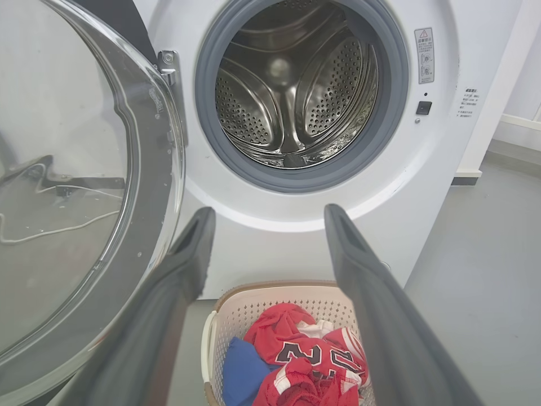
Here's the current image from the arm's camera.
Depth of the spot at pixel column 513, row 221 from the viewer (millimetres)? About 1004 millimetres from the camera.
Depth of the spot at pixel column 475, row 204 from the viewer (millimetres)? About 1093 millimetres from the camera.
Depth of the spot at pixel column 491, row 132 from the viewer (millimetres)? About 1146 millimetres from the camera.
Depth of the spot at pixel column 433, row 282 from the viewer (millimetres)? About 757 millimetres from the camera.
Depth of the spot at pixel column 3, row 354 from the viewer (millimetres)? About 225 millimetres from the camera.
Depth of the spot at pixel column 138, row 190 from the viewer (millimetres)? About 326 millimetres from the camera.
